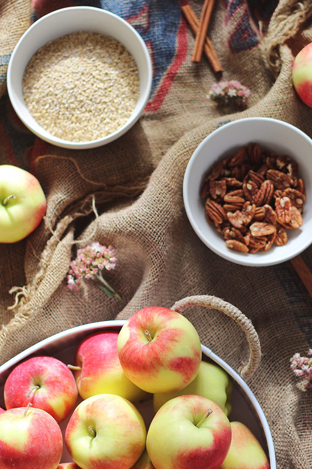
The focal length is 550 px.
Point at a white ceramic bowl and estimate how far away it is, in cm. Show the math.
Location: (69, 26)
Edges: (8, 84), (142, 40)
Size in pixels = sqrt((142 - 8)^2 + (84 - 40)^2) = 141 px
Real size: about 13.8 cm
Depth = focal length * real size / size in pixels = 550 * 13.8 / 141 = 53.8 cm
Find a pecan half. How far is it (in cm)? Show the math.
Location: (283, 209)
Edges: (282, 197), (284, 224)
Size in pixels = sqrt((284 - 282)^2 + (224 - 197)^2) = 27 px
Real size: about 2.6 cm
Depth = focal length * real size / size in pixels = 550 * 2.6 / 27 = 53.0 cm
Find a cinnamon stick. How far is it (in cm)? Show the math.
Location: (207, 41)
Edges: (184, 5), (220, 71)
Size in pixels = sqrt((220 - 184)^2 + (71 - 5)^2) = 75 px
Real size: about 7.9 cm
Depth = focal length * real size / size in pixels = 550 * 7.9 / 75 = 57.9 cm
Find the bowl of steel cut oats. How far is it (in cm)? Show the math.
Location: (80, 76)
Edges: (14, 108), (145, 46)
Size in pixels = sqrt((145 - 14)^2 + (108 - 46)^2) = 145 px
Real size: about 14.2 cm
Depth = focal length * real size / size in pixels = 550 * 14.2 / 145 = 53.9 cm
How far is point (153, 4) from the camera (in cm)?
57.4
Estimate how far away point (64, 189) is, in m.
0.55
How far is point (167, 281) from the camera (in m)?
0.54
